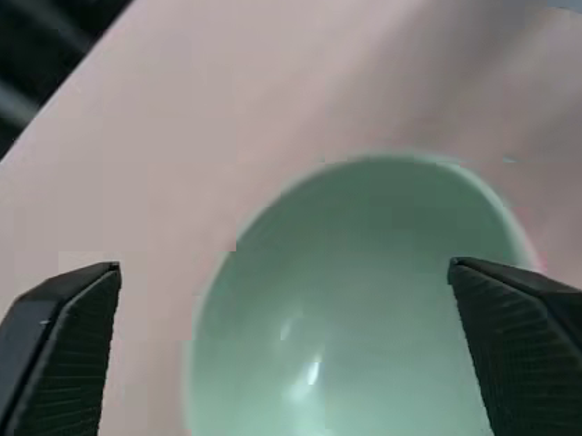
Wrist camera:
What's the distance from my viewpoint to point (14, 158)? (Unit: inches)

Estimated at 21.9 inches.

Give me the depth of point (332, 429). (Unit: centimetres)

Depth: 23.2 centimetres.

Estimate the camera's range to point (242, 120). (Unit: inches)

Maybe 14.3 inches.

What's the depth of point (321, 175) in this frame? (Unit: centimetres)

I'd estimate 23.2 centimetres.

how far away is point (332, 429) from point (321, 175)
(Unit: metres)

Best guess: 0.107 metres.

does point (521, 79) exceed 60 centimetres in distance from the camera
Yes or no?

no

